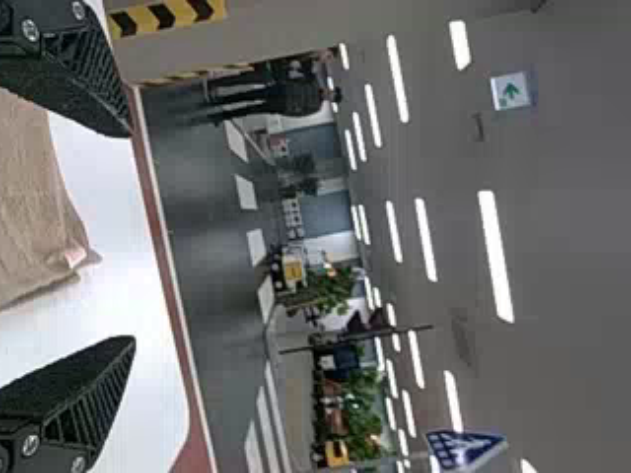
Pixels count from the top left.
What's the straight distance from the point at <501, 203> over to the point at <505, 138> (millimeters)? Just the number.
600
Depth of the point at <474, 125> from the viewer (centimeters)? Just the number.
404.7
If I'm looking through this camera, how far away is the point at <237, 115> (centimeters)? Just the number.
589.7
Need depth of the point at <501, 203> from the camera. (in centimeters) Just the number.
383.8
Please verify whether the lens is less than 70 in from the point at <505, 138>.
No.
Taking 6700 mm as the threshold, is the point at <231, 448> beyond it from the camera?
No.
